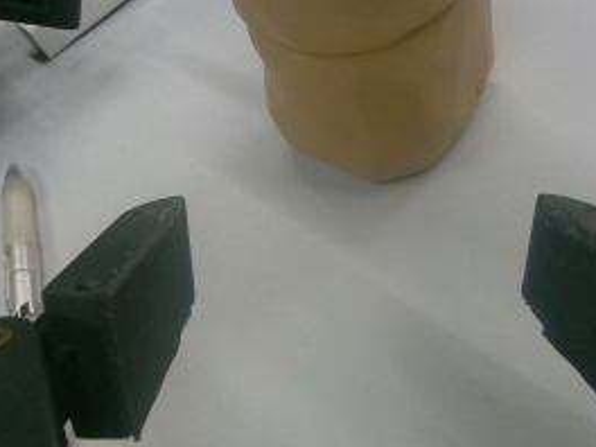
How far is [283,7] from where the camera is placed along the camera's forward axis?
0.124 metres

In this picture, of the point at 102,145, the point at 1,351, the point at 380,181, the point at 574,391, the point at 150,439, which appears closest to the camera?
the point at 1,351

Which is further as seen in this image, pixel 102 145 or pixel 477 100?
pixel 102 145

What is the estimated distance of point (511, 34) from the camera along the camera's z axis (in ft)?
0.673

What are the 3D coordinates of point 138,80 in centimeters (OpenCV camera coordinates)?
(-7.9, -7.2, 25.2)

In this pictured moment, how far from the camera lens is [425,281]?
14.9cm

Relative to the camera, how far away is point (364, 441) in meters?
0.127

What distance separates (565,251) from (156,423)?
0.119 meters

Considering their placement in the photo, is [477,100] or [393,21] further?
[477,100]

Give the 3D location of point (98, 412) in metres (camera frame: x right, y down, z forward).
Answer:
(-0.029, 0.027, 0.072)

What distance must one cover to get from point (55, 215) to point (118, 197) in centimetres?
2.8

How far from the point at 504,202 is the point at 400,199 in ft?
0.112

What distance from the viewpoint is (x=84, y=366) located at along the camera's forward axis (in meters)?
0.070

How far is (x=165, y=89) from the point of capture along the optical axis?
9.52 inches

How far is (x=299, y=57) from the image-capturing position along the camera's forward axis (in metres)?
0.137

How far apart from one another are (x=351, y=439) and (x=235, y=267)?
0.069 metres

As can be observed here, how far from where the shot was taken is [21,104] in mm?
264
